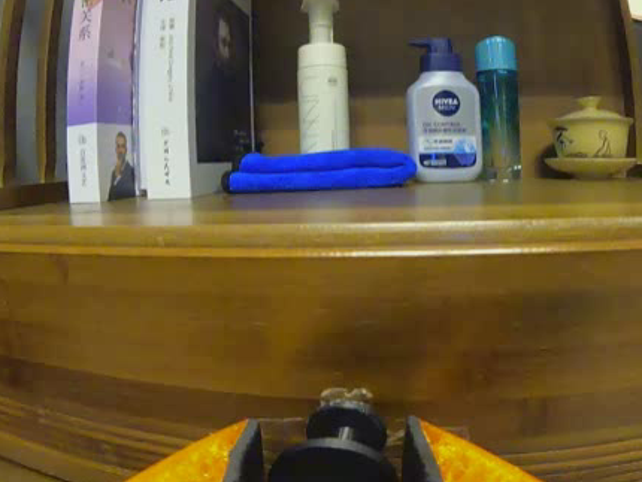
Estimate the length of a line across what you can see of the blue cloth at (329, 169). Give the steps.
Real span ≈ 13.7 cm
Edge pixels: (228, 174), (414, 166)
Apparent span = √((414 − 228)² + (174 − 166)²) = 186 px
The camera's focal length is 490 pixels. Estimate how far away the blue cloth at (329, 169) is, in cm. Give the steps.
Distance = focal length × real span / apparent span = 490 × 13.7 / 186 = 36.1 cm
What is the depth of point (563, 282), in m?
0.148
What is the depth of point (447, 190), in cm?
32.2
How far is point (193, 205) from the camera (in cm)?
27.0
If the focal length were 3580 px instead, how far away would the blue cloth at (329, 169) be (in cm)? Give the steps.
Distance = focal length × real span / apparent span = 3580 × 13.7 / 186 = 263.7 cm
